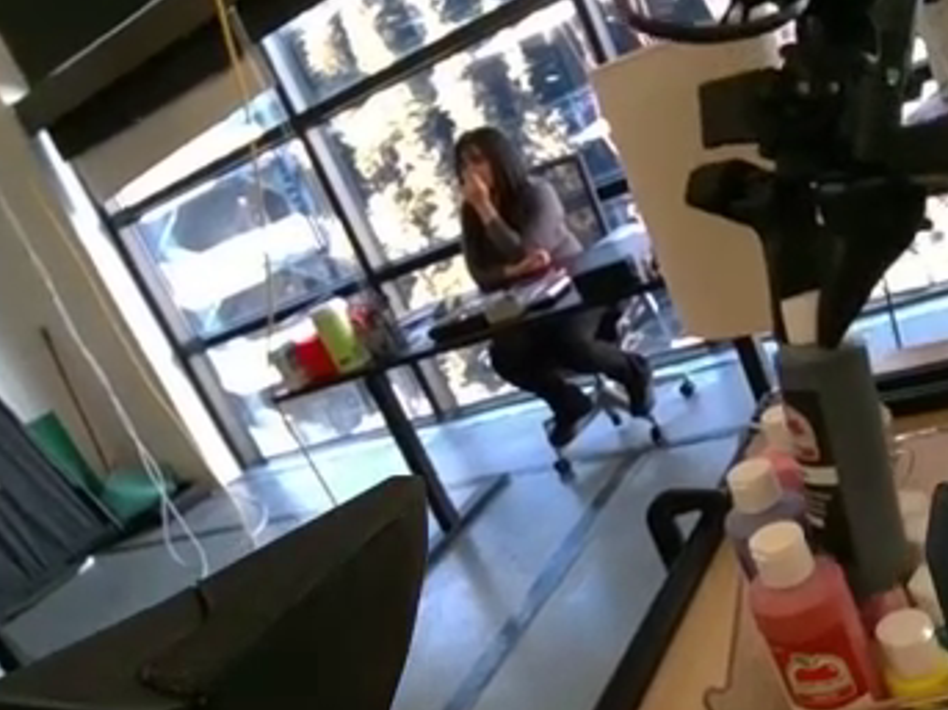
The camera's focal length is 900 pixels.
Q1. left or right to line up w/ the pink bottle at (819, 686)? Reply in plain English.
A1. In the photo, the pink bottle at (819, 686) is found to the right of the gripper.

Q2. Going 0.2 meters along the direction the fingers point: short of the pink bottle at (819, 686) still? Answer yes or no.
A2. Yes

